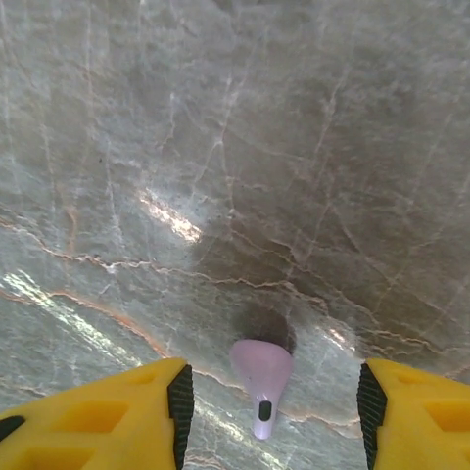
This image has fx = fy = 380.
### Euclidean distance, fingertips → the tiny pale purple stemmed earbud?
4 mm

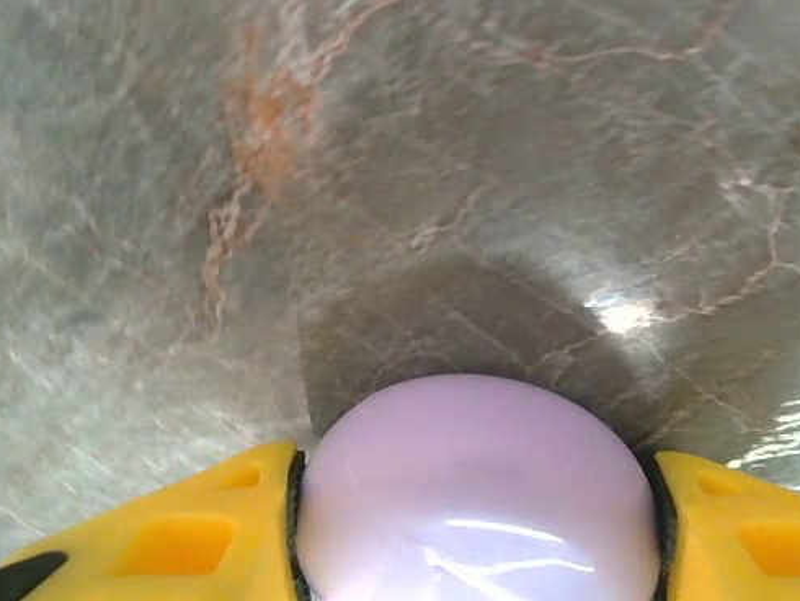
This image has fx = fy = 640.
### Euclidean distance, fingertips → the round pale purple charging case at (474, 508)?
15 mm

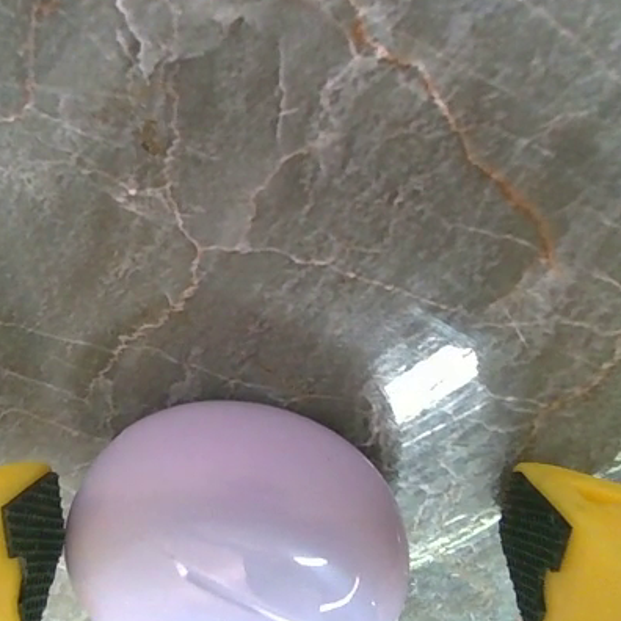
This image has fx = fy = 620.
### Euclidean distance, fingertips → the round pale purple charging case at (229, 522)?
15 mm

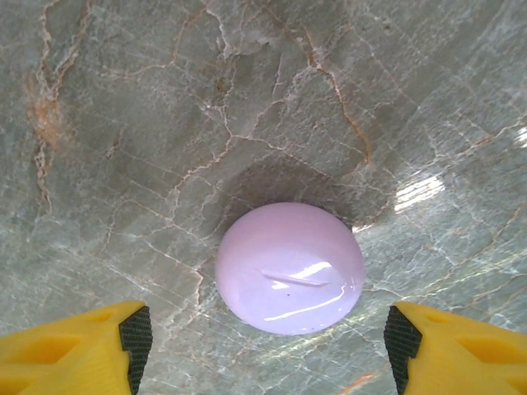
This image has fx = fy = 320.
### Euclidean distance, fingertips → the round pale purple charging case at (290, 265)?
16 mm

